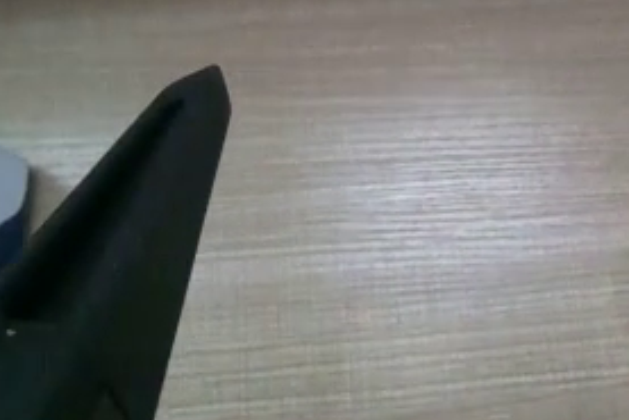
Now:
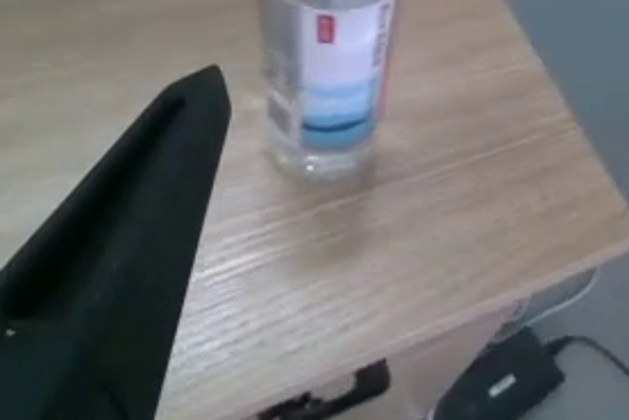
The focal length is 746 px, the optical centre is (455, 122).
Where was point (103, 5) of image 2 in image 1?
[566, 35]
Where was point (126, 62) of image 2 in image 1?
[582, 107]
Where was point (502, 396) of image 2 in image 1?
out of view
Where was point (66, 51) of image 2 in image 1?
[527, 82]
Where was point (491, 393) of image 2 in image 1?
out of view
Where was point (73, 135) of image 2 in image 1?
[526, 180]
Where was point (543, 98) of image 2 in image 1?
out of view
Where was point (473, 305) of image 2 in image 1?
out of view
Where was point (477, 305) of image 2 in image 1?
out of view
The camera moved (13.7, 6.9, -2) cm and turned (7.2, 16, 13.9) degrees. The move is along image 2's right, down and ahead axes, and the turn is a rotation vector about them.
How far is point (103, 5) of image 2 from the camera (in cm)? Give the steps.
Same point in image 1: (566, 35)
Lens distortion: small
Corrected for the turn = (566, 35) rotated by (-7.2, -16, -13.9) degrees = (345, 130)
Disparity in x = 345 − 103 = 242 px
Pixels from centre = 345 − 455 = -110 px
Depth = (focal length × move right − pixels from centre × move ahead) / disparity = (746 × 13.7 − (-110) × (-2)) / 242 = (10220.2 − 220) / 242 = 10000.2 / 242 = 41.3 cm
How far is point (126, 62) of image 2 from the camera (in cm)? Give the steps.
Same point in image 1: (582, 107)
Lens distortion: small
Corrected for the turn = (582, 107) rotated by (-7.2, -16, -13.9) degrees = (378, 196)
Disparity in x = 378 − 126 = 252 px
Pixels from centre = 378 − 455 = -77 px
Depth = (focal length × move right − pixels from centre × move ahead) / disparity = (746 × 13.7 − (-77) × (-2)) / 252 = (10220.2 − 154) / 252 = 10066.2 / 252 = 39.9 cm
